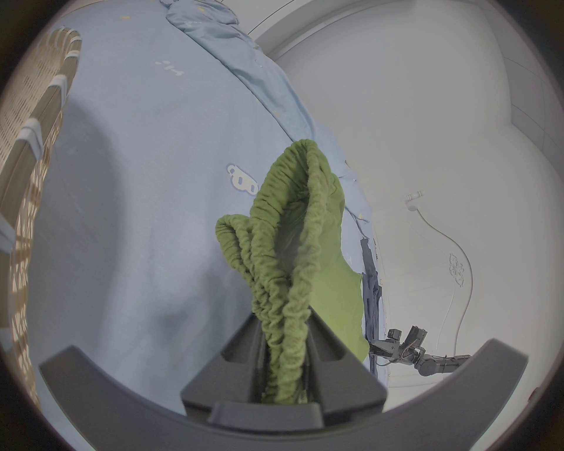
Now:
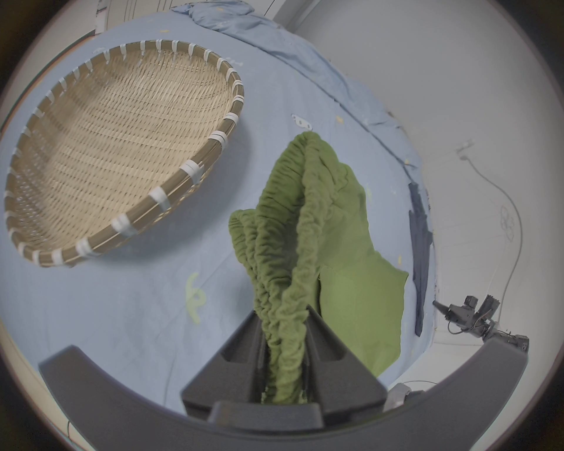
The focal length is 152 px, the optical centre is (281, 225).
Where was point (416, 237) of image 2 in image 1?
[368, 301]
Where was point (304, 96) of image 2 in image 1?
[257, 136]
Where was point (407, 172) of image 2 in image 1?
[359, 227]
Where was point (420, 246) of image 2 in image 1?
[372, 309]
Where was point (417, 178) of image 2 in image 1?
[368, 232]
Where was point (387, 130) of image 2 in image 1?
[346, 185]
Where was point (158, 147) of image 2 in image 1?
out of view
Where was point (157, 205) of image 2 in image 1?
moved
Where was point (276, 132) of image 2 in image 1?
[187, 205]
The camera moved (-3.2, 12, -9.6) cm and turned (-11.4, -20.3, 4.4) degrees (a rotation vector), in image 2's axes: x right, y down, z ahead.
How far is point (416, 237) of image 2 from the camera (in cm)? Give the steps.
Match in image 1: (368, 301)
Lens distortion: too large to triangulate
Depth by eye ≈ 48.4 cm
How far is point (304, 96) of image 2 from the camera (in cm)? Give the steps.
Match in image 1: (257, 136)
Lens distortion: too large to triangulate
Depth by eye ≈ 31.7 cm
